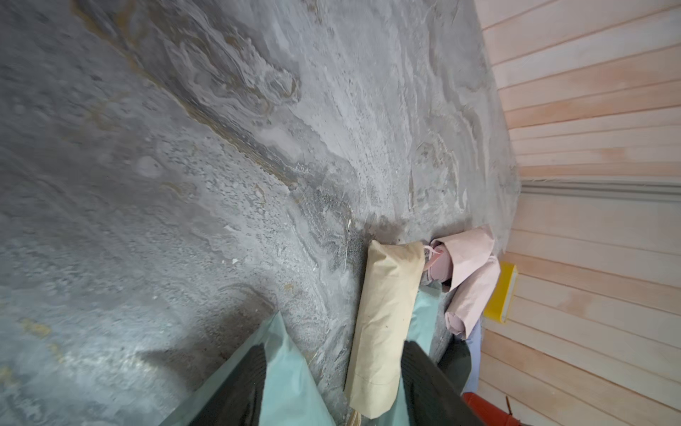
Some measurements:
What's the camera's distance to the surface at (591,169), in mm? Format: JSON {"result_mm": 608}
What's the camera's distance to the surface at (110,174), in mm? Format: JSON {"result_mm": 115}
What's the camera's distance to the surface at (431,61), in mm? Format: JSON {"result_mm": 292}
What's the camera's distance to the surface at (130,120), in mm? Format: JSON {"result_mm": 118}
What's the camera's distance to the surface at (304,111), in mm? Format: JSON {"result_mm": 182}
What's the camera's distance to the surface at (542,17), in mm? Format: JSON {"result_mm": 352}
